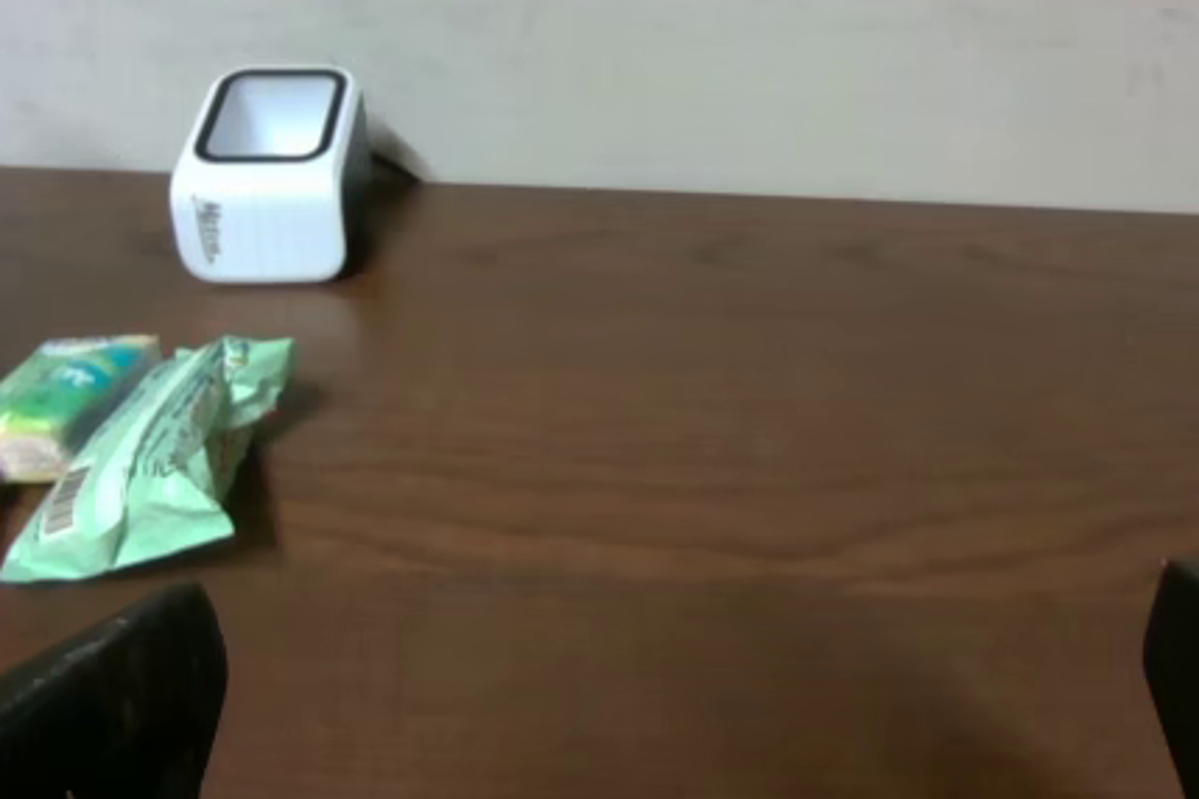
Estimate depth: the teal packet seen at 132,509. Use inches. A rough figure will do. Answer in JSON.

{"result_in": 12}

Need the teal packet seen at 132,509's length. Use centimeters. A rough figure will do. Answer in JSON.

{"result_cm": 11}

